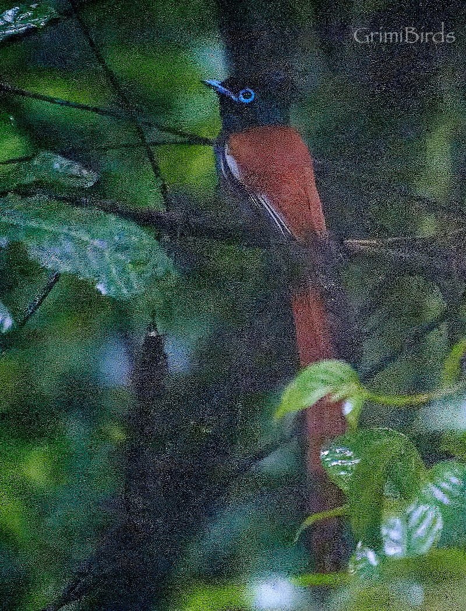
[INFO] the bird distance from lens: 33.1 cm
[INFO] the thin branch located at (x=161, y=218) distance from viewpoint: 32.9 cm
